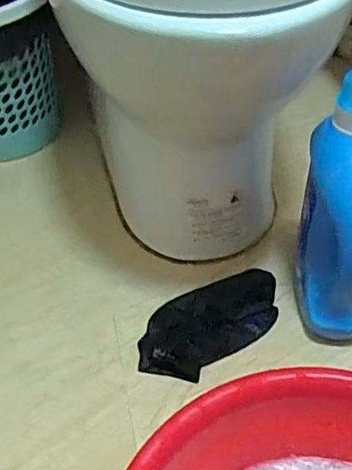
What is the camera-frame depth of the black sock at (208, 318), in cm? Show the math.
Opposite edges: (139, 371), (274, 276)
Actual size parallel to the image plane: about 21.4 cm
Apparent size = sqrt((274 - 139)^2 + (371 - 276)^2) = 165 px
Focal length: about 550 px
Depth = focal length * actual size / apparent size = 550 * 21.4 / 165 = 71.3 cm
